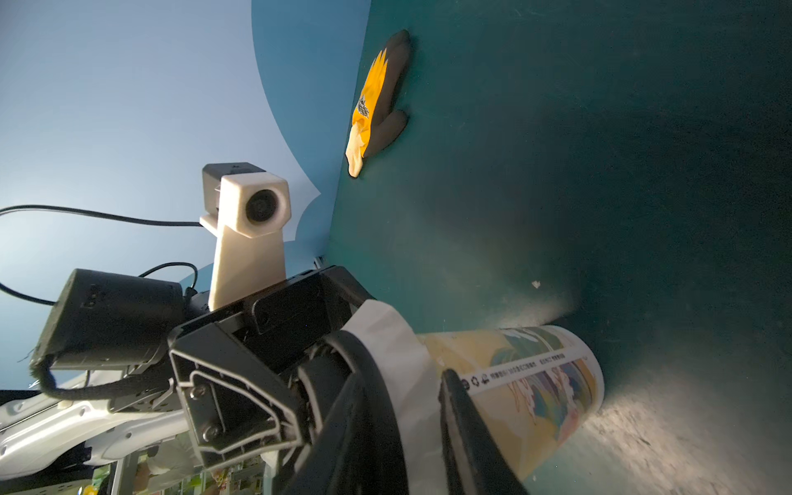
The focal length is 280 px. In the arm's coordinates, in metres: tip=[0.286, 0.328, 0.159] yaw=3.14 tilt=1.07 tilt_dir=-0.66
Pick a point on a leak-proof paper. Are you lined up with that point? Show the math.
Leak-proof paper: at (394, 343)
Where the gripper would land if lowered straight down: (485, 378)
Error right in the image ≈ -0.009 m
Error up in the image ≈ 0.016 m
Image right, in the arm's axes = (cos(yaw), sin(yaw)) = (cos(3.14), sin(3.14)) = (-1.000, 0.002)
Image up, in the arm's axes = (-sin(yaw), cos(yaw)) = (-0.002, -1.000)
Move = error right * image right + error up * image up = -0.009 * (-1.000, 0.002) + 0.016 * (-0.002, -1.000) = (0.009, -0.016) m
New position = tip + move = (0.286, 0.328) + (0.009, -0.016) = (0.295, 0.312) m
Distance to move = sqrt(0.009^2 + (-0.016)^2) = 0.018 m
Lined up (within 0.02 m)? 0.018 < 0.02, so yes
